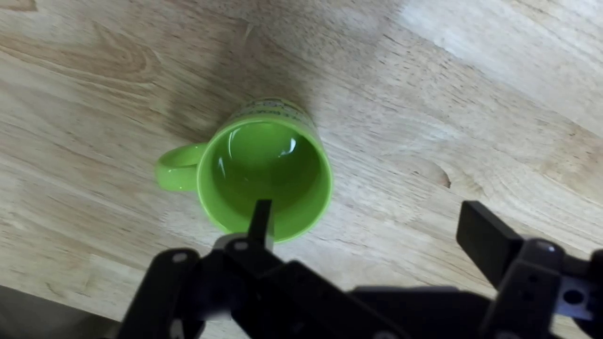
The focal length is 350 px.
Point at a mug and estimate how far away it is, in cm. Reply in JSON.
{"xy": [264, 165], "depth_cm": 30.6}
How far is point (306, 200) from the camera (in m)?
0.26
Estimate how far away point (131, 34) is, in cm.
26.8
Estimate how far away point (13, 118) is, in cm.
28.6
